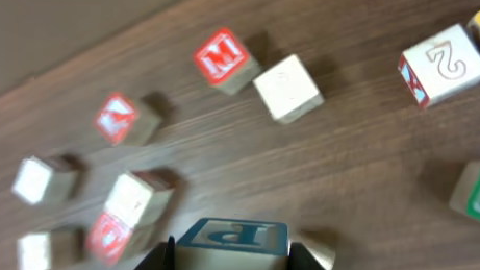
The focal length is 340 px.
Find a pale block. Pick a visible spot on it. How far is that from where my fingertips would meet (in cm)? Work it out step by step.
Where the fingertips would meet: pixel (230, 258), depth ≈ 9.5 cm
Pale block: pixel (286, 87), depth ≈ 20.6 cm
Forward = object depth - fingertip depth = 20.6 - 9.5 = 11.1 cm
Right of the fingertips ≈ 3.4 cm
Down from the fingertips ≈ -6.4 cm
Distance = sqrt(forward^2 + right^2 + down^2) = sqrt(11.1^2 + 3.4^2 + (-6.4)^2) = 13.3 cm
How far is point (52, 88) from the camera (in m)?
0.323
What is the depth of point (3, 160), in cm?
34.2
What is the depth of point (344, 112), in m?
0.226
